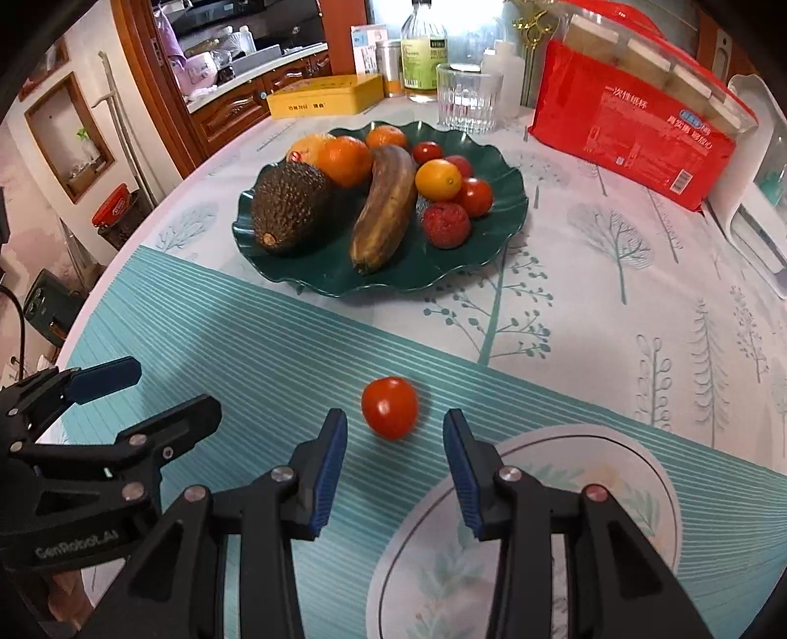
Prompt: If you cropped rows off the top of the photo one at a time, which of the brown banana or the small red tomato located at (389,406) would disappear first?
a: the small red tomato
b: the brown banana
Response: b: the brown banana

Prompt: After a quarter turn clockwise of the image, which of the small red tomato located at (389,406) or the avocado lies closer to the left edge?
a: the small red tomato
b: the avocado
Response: a: the small red tomato

